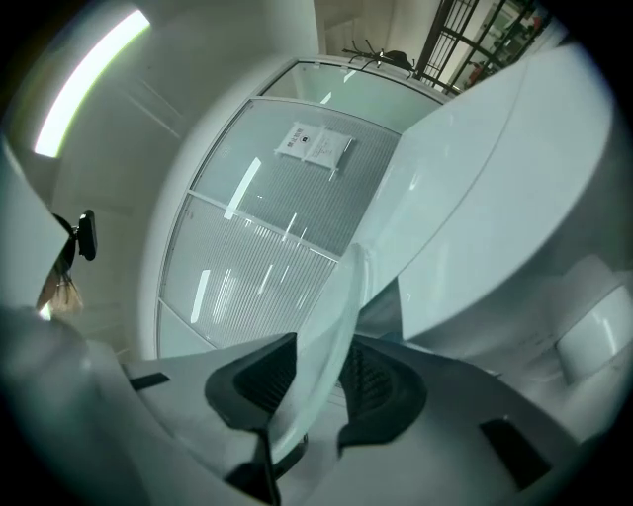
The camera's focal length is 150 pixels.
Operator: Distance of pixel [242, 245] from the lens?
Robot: I'd estimate 37.1 in.
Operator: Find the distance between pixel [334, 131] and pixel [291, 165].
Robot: I'd say 15.9 in.
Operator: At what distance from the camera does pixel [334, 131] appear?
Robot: It's roughly 34.0 in from the lens.
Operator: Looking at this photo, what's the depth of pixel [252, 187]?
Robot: It's about 36.8 in away.
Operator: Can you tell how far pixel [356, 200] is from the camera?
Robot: The camera is 34.2 in from pixel [356, 200].
